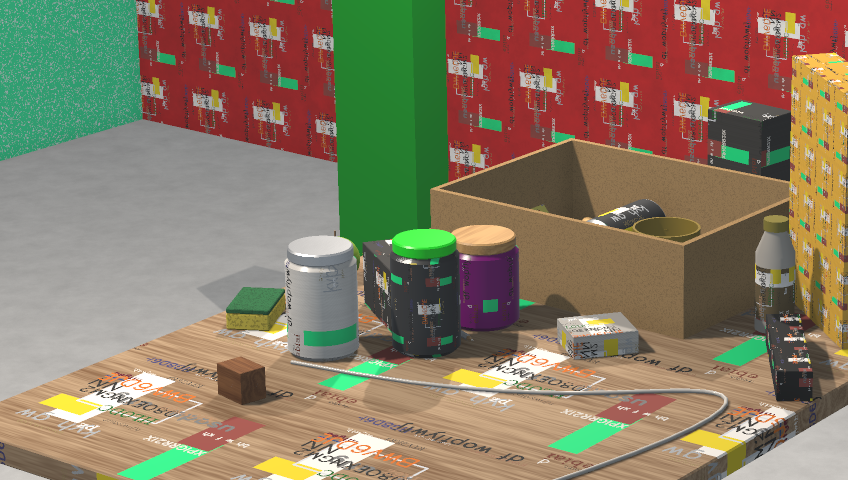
**Question:** Camera-to-jar @ (x=488, y=277) range (centimeters)? Format: JSON
**Answer:** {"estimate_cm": 329}

**Question:** Camera-to-surface at (x=571, y=341) range (centimeters)? Format: JSON
**Answer:** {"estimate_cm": 321}

**Question:** Camera-to-surface at (x=830, y=426) range (centimeters)? Format: JSON
**Answer:** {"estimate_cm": 505}

**Question:** Camera-to-surface at (x=443, y=221) range (centimeters)? Format: JSON
**Answer:** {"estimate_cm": 348}

**Question:** Camera-to-bottle @ (x=774, y=272) range (centimeters)? Format: JSON
**Answer:** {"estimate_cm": 326}

**Question:** Camera-to-block @ (x=241, y=380) range (centimeters)? Format: JSON
**Answer:** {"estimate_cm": 309}

